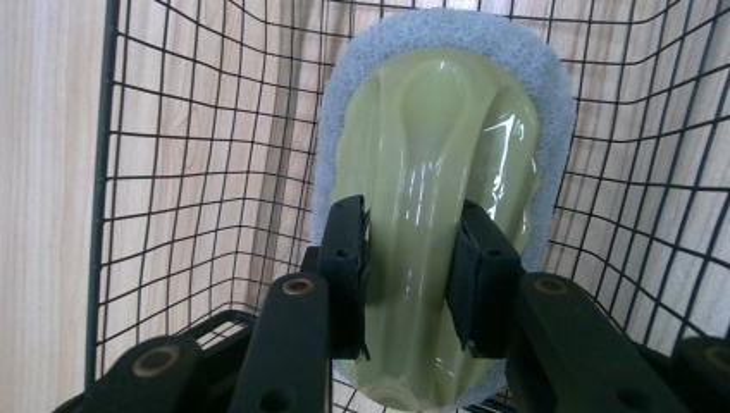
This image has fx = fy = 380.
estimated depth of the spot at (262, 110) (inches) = 6.8
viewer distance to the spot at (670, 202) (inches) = 5.2
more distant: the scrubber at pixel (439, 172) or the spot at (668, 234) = spot at (668, 234)
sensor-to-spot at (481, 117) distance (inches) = 3.4
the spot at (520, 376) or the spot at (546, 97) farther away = spot at (546, 97)
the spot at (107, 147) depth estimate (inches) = 4.0
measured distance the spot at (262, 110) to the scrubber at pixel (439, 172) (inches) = 4.5
